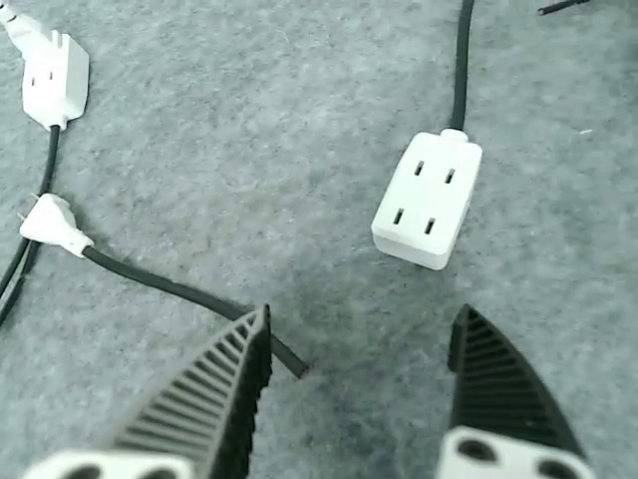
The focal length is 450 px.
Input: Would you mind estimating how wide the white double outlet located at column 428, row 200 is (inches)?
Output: Somewhere near 1.1 in.
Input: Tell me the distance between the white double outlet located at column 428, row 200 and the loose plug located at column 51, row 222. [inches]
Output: Best guess: 6.1 in.
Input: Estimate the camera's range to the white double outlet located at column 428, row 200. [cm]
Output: Close to 15.1 cm.
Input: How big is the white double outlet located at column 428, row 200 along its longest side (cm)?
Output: Around 5.0 cm long.
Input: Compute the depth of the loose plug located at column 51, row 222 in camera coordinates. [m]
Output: 0.192 m.
